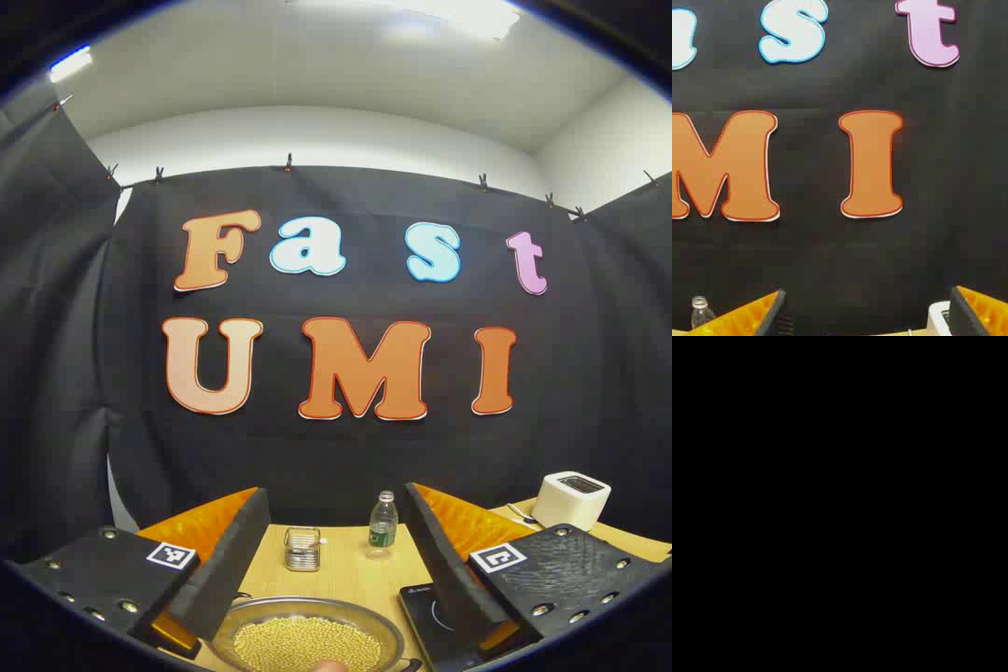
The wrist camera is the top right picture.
1. Pixel (971, 211) — depth?
Approx. 31.8 inches
2. How far is pixel (976, 112) from me, looking through this camera?
Approx. 32.1 inches
3. how far is pixel (976, 112) from pixel (818, 150) in real life
Approx. 17.2 inches
